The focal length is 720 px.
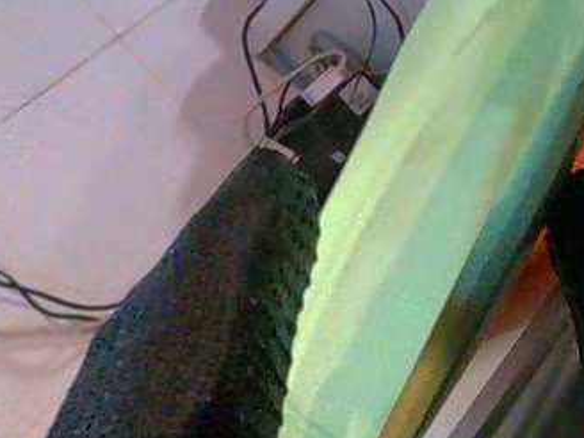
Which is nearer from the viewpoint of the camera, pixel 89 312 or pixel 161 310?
pixel 161 310

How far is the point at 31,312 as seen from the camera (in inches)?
32.12

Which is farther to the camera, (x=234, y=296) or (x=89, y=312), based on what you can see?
(x=89, y=312)

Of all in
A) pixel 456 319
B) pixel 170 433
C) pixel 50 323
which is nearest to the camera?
pixel 170 433

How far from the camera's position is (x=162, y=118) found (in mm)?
881

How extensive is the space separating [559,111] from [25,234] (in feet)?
2.643

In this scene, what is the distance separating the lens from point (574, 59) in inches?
3.01

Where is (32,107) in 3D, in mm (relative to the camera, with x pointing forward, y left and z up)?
(842, 291, 128)

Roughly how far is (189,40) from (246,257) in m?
0.867

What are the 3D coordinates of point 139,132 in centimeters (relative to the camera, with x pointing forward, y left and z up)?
(87.2, 17.9, 10.4)

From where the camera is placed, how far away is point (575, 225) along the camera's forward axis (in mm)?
88

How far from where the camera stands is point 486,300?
8.0 cm

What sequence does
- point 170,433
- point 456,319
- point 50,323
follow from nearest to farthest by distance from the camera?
point 170,433, point 456,319, point 50,323

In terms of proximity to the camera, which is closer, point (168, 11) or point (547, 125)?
point (547, 125)

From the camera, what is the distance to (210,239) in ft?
0.254

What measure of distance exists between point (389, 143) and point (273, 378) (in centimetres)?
12.8

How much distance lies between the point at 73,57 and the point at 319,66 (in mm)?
294

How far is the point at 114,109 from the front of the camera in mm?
867

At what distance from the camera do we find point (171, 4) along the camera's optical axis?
901mm

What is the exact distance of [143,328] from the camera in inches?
2.72

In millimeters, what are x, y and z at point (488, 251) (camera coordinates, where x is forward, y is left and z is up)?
(80, -22, -4)

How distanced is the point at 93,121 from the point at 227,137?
155 millimetres

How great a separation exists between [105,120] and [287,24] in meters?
0.241
